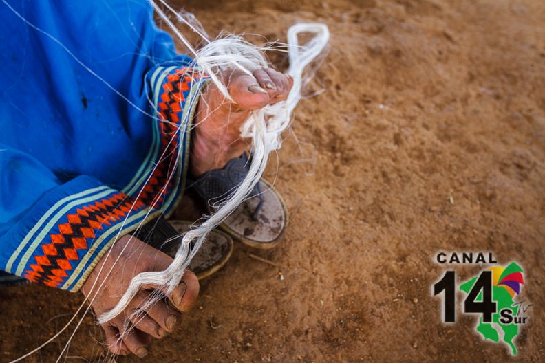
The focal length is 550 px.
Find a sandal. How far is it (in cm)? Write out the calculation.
Pixel: (177, 229)
Endpoints: (140, 227), (228, 258)
Apparent size = sqrt((228 - 140)^2 + (258 - 227)^2) = 93 px
Physical size: about 11.4 cm
Depth = focal length * physical size / apparent size = 550 * 11.4 / 93 = 67.4 cm
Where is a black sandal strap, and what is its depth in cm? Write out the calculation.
Pixel: (226, 183)
Endpoints: (188, 184), (258, 183)
Apparent size = sqrt((258 - 188)^2 + (184 - 183)^2) = 70 px
Physical size: about 8.9 cm
Depth = focal length * physical size / apparent size = 550 * 8.9 / 70 = 69.9 cm
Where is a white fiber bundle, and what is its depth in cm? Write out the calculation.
Pixel: (254, 129)
Endpoints: (103, 322), (296, 25)
Apparent size = sqrt((296 - 103)^2 + (322 - 25)^2) = 354 px
Physical size: about 42.4 cm
Depth = focal length * physical size / apparent size = 550 * 42.4 / 354 = 65.9 cm
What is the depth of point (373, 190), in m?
0.785
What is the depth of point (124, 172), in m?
0.686
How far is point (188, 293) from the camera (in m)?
0.553
